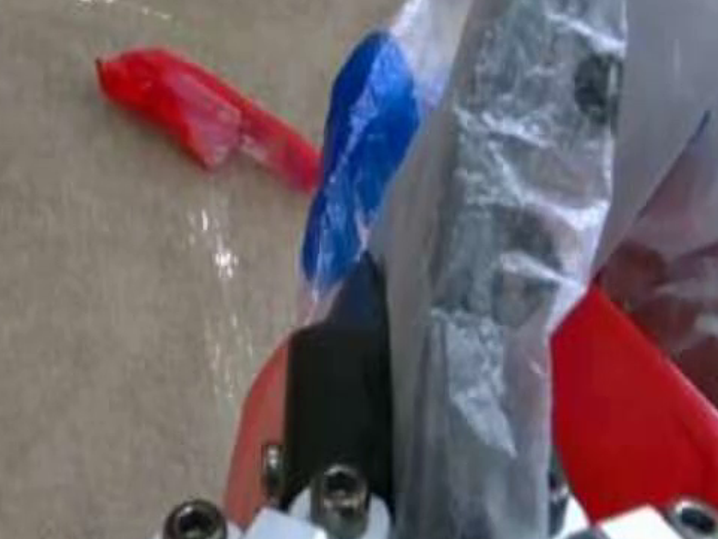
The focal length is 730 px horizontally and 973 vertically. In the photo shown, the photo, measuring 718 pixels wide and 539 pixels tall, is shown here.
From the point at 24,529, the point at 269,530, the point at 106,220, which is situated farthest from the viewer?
the point at 106,220

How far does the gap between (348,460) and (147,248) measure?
0.521m

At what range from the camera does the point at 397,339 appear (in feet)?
0.373

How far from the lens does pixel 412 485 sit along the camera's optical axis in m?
0.099

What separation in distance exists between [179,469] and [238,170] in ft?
0.766

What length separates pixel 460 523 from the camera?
0.309 feet

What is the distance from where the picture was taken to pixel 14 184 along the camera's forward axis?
561 mm

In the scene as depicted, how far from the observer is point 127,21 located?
691 millimetres

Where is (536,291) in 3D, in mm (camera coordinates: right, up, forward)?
(24, -2, 102)

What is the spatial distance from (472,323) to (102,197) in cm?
54.9

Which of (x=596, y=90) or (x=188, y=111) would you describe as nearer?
(x=596, y=90)

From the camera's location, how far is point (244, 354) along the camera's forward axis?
602 mm

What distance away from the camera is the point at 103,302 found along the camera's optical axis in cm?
55.8

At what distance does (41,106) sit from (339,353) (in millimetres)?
564

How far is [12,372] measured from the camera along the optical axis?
0.499 m

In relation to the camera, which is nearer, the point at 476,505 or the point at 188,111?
the point at 476,505

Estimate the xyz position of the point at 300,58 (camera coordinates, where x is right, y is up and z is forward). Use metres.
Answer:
(-0.064, 0.170, 0.796)

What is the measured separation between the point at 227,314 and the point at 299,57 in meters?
0.275

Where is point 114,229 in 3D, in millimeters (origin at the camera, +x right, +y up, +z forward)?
(-201, 25, 589)

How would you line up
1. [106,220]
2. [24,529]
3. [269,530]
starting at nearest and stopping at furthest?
[269,530] < [24,529] < [106,220]

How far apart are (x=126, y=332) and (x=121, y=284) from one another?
3.2 cm

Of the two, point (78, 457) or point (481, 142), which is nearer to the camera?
point (481, 142)

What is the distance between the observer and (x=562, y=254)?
10.3 centimetres
